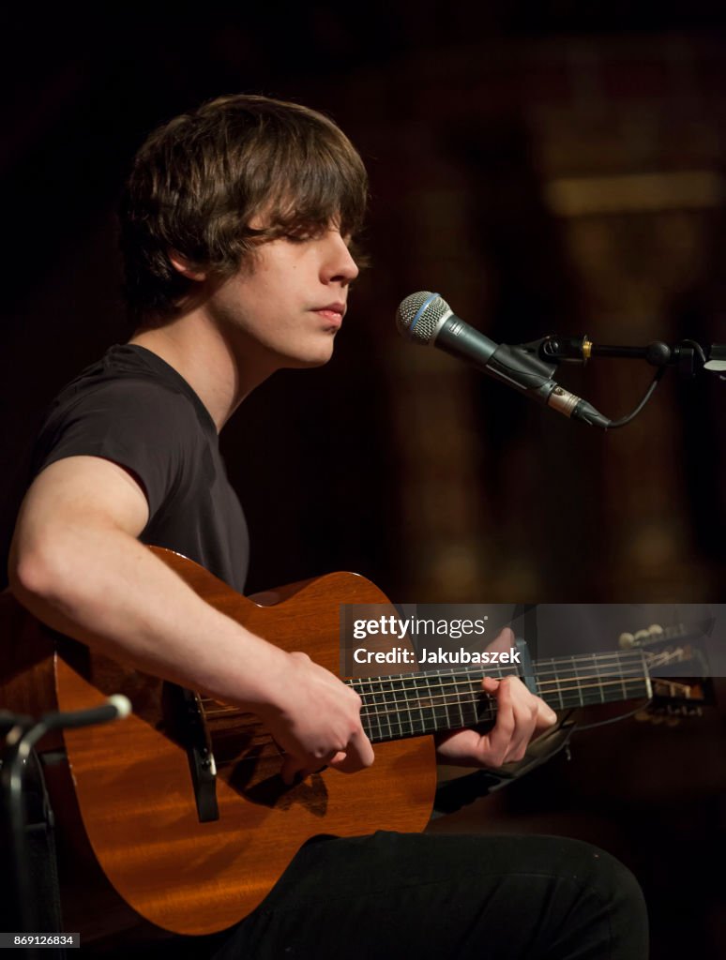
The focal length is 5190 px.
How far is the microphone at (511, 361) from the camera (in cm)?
450.6
